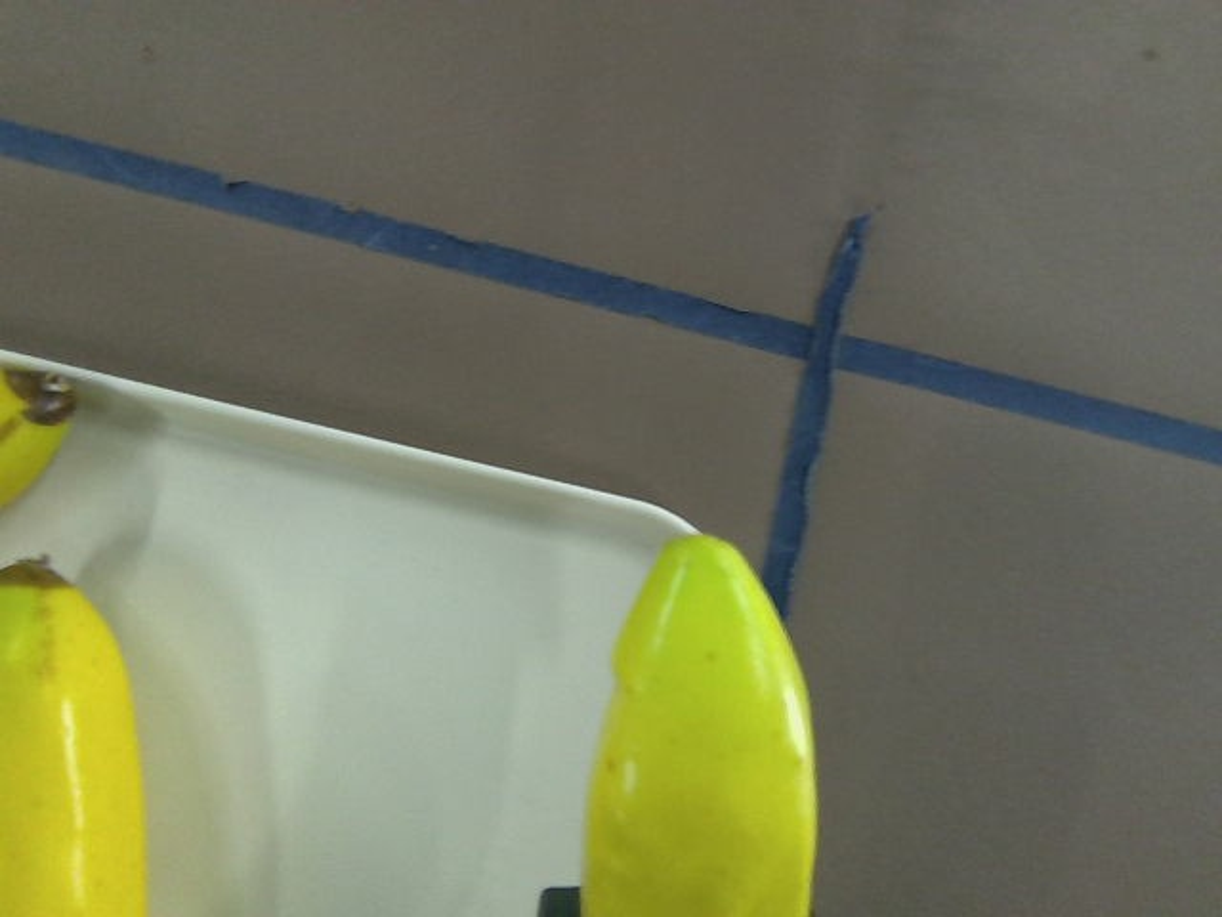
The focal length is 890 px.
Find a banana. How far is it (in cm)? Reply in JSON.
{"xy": [701, 807], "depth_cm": 12.9}
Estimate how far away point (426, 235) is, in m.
0.24
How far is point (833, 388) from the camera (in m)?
0.24
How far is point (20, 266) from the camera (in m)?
0.23
